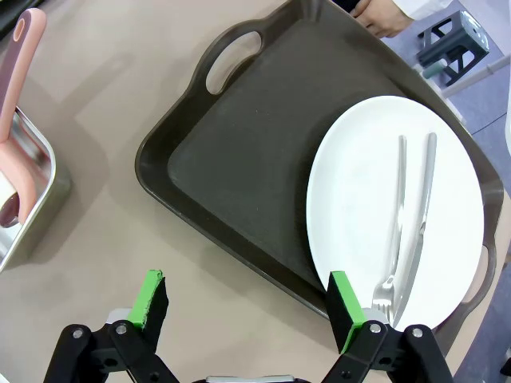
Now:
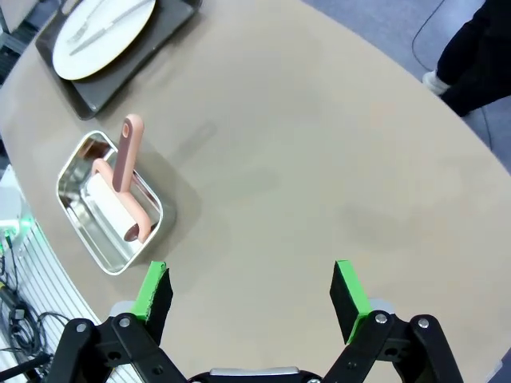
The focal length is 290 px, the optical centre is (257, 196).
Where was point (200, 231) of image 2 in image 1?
[109, 202]
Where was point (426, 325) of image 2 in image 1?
on the gripper
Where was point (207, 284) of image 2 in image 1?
[127, 283]
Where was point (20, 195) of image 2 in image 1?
out of view
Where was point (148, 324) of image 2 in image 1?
on the gripper
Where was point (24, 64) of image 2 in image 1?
out of view
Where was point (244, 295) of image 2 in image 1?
[185, 292]
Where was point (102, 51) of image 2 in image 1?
out of view
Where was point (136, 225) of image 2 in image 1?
[15, 195]
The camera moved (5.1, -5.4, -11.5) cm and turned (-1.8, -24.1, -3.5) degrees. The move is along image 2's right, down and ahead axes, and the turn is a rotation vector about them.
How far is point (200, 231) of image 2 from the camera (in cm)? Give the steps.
Same point in image 1: (109, 202)
Lens distortion: too large to triangulate
Depth: about 37.3 cm
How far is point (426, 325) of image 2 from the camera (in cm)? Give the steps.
Same point in image 1: it moves with the camera, so can't triangulate
Depth: about 8.3 cm
